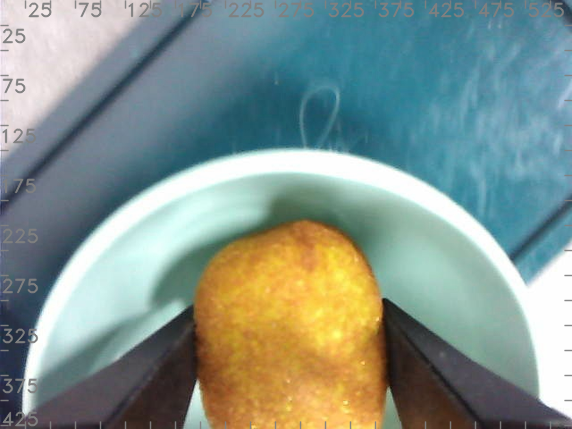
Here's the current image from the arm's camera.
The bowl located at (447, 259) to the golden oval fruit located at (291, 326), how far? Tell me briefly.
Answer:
Close to 4.4 centimetres.
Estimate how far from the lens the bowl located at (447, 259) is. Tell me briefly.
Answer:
The camera is 10.7 centimetres from the bowl located at (447, 259).
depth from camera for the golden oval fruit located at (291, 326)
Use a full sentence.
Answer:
The camera is 10.0 centimetres from the golden oval fruit located at (291, 326).
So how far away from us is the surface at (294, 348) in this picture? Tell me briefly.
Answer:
Roughly 10.0 centimetres.
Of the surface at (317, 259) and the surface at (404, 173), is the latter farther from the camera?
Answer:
Yes.
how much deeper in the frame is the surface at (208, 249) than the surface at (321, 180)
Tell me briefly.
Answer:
I'd say 2.8 centimetres.
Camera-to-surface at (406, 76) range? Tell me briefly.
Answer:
Roughly 14.8 centimetres.
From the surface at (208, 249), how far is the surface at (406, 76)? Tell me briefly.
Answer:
roughly 9.3 centimetres
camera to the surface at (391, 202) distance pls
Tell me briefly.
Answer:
It's about 10.2 centimetres away.
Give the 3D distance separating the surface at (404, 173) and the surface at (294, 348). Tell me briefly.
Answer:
They're about 8.1 centimetres apart.
